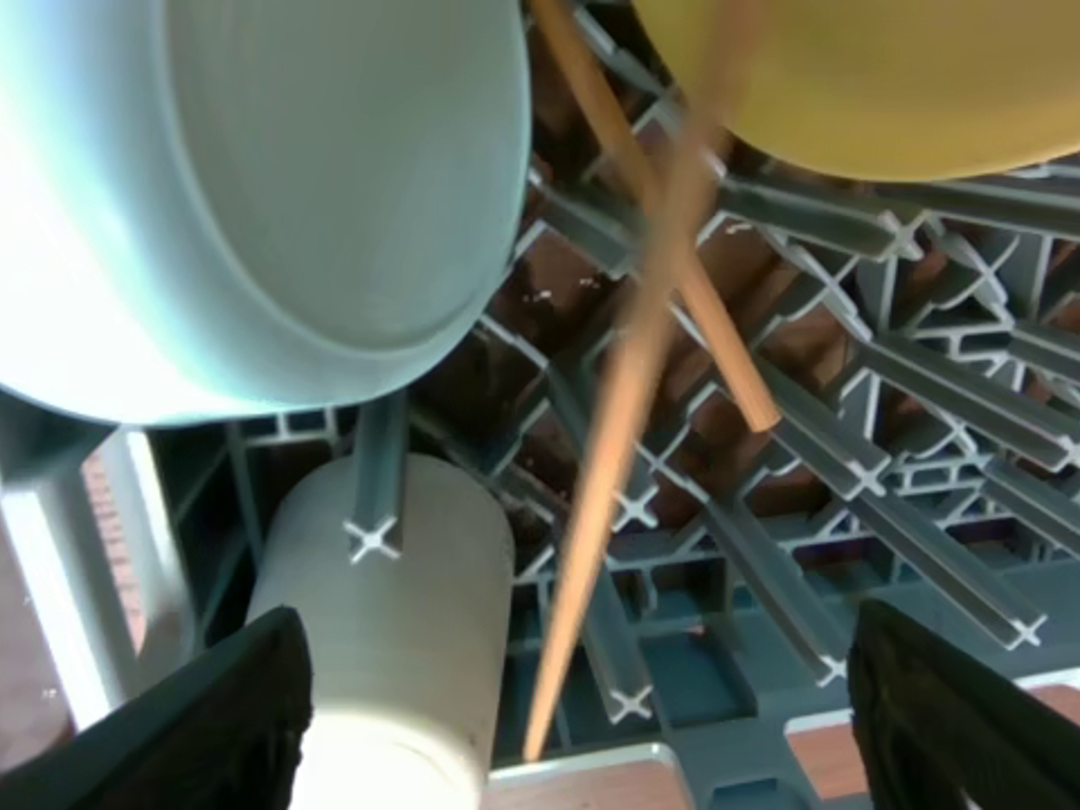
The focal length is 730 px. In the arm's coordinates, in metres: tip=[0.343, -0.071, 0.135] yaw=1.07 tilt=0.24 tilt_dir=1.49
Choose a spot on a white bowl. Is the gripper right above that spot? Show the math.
White bowl: pixel (190, 187)
Going straight down, the gripper lands at: (467, 367)
Error right in the picture ≈ -0.042 m
Error up in the picture ≈ 0.059 m
Picture right, in the arm's axes = (cos(yaw), sin(yaw)) = (cos(1.07), sin(1.07)) = (0.480, 0.877)
Picture up, in the arm's axes = (-sin(yaw), cos(yaw)) = (-0.877, 0.480)
Move = error right × picture right + error up × picture up = -0.042 × (0.480, 0.877) + 0.059 × (-0.877, 0.480) = (-0.072, -0.009) m
New position = tip + move = (0.343, -0.071) + (-0.072, -0.009) = (0.271, -0.080) m
Distance to move = √((-0.072)² + (-0.009)²) = 0.073 m
Lined up (within 0.02 m)? 0.073 ≥ 0.02, so no
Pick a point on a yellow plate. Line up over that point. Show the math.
Yellow plate: pixel (903, 88)
Going straight down, the gripper lands at: (467, 367)
Error right in the picture ≈ 0.064 m
Error up in the picture ≈ 0.074 m
Picture right, in the arm's axes = (cos(yaw), sin(yaw)) = (cos(1.07), sin(1.07)) = (0.480, 0.877)
Picture up, in the arm's axes = (-sin(yaw), cos(yaw)) = (-0.877, 0.480)
Move = error right × picture right + error up × picture up = 0.064 × (0.480, 0.877) + 0.074 × (-0.877, 0.480) = (-0.034, 0.092) m
New position = tip + move = (0.343, -0.071) + (-0.034, 0.092) = (0.309, 0.021) m
Distance to move = √((-0.034)² + 0.092²) = 0.098 m
Lined up before the move (within 0.02 m)? 0.098 ≥ 0.02, so no
